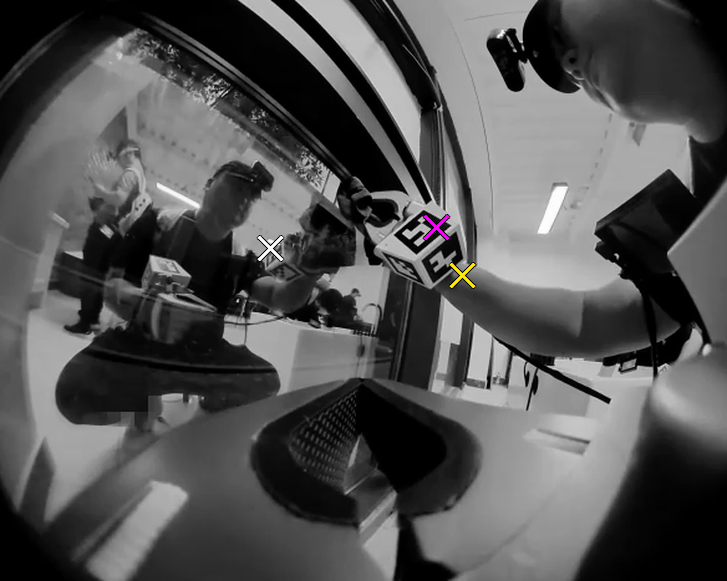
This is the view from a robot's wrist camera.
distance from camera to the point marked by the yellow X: 25 cm
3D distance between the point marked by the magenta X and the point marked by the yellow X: 10 cm
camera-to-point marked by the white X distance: 26 cm
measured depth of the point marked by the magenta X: 19 cm
